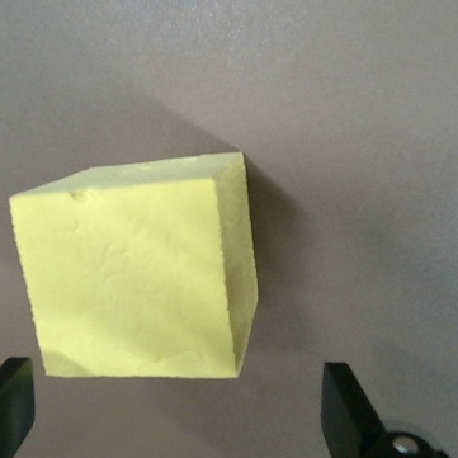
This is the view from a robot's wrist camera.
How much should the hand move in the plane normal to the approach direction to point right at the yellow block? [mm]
11 mm to the left, 50 mm up.

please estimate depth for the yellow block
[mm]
Approximately 140 mm.

